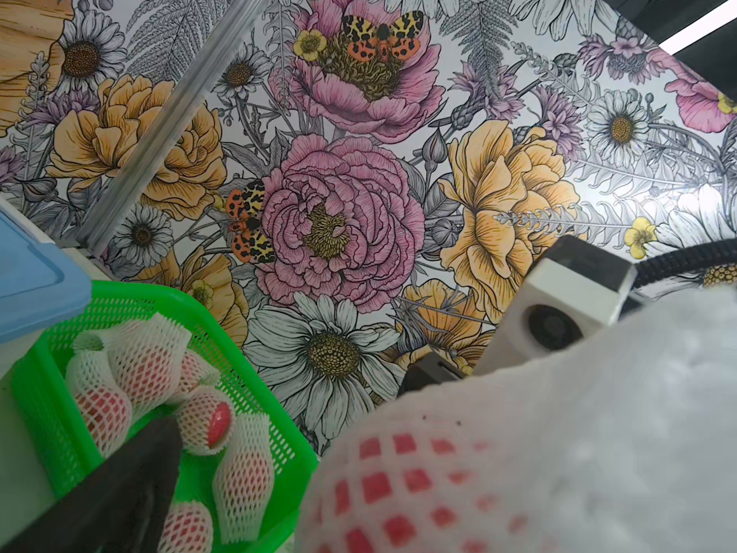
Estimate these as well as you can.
- Does the TCP fall short of the green basket at (69, 453) after 80 millimeters along its heading? Return a boolean.
= true
- In the gripper frame, what is the left/right and up/down move toward the green basket at (69, 453)? I need it in mm. Positive means left and down.
= (267, 239)
